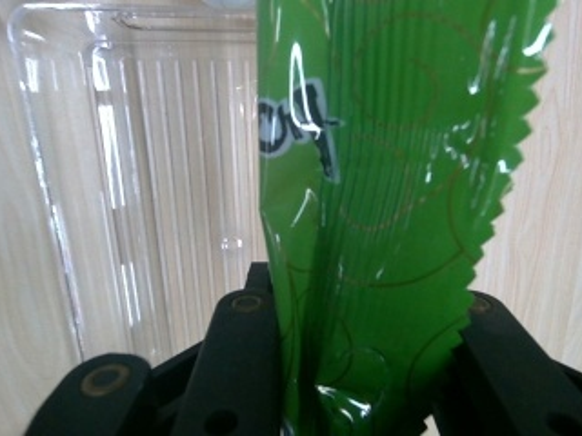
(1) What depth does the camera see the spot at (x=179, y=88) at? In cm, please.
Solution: about 24.0 cm
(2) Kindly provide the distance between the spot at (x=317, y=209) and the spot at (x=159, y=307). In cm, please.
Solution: about 24.5 cm
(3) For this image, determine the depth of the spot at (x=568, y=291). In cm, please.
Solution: about 32.6 cm
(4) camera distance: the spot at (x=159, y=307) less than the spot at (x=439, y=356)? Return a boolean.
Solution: false
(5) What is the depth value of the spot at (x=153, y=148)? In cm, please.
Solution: about 24.8 cm
